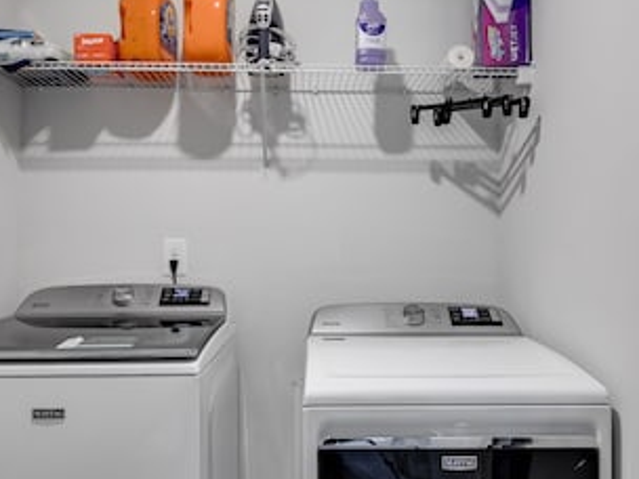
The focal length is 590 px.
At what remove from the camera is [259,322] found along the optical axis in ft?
7.25

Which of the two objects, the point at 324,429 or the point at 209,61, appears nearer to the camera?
the point at 324,429

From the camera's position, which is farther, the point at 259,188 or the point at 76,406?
the point at 259,188

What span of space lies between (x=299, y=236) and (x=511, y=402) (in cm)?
107

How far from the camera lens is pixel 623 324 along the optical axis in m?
1.34

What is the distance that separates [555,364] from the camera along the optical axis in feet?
5.10

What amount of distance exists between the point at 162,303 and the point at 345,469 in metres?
0.97

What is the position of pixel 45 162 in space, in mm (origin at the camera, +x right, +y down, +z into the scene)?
(-1024, -284, 2186)

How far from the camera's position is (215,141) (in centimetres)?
221

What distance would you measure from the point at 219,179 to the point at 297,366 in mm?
760

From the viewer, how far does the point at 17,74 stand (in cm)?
205

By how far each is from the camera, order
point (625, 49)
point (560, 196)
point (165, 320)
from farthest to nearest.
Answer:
point (165, 320)
point (560, 196)
point (625, 49)

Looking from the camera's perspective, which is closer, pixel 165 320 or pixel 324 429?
pixel 324 429

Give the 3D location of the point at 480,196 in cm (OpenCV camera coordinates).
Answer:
(60, -16, 224)

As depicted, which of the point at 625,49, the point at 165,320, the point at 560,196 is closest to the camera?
the point at 625,49

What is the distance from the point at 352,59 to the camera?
2239mm

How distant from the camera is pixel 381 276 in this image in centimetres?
223

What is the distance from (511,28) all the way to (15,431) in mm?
1833

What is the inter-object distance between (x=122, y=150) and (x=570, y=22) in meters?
1.54

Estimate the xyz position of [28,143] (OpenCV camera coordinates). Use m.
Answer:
(-1.09, -0.35, 2.19)

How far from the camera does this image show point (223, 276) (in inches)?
86.6

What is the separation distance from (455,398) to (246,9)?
160cm

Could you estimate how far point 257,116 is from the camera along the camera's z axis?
87.2 inches
